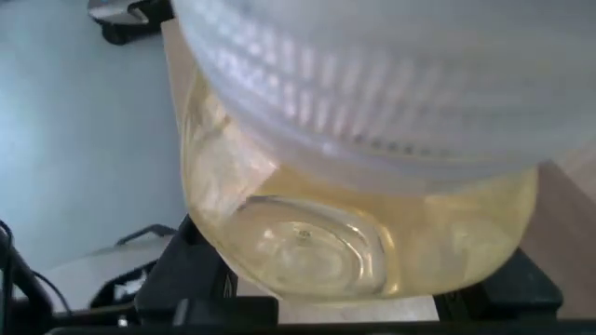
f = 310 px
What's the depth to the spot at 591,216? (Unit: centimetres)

approximately 36.7 centimetres

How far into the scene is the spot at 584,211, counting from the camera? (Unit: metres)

approximately 0.371 metres

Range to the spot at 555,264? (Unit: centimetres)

approximately 33.8 centimetres

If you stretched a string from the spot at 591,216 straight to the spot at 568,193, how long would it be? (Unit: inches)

approximately 1.3 inches

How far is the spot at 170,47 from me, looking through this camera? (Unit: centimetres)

approximately 59.4 centimetres

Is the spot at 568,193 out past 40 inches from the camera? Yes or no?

no

